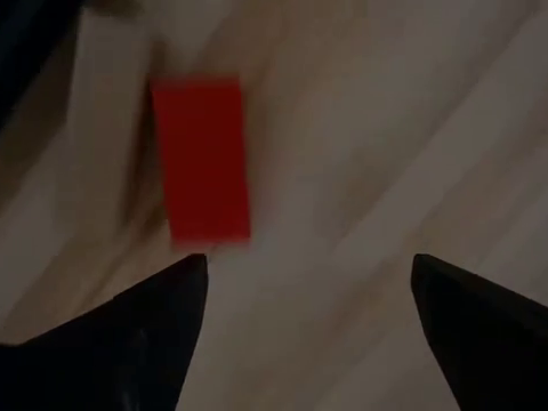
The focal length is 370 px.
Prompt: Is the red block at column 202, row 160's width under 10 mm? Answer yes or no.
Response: no

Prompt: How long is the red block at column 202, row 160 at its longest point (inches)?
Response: 2.4 in

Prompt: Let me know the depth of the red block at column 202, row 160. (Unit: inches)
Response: 5.2 in

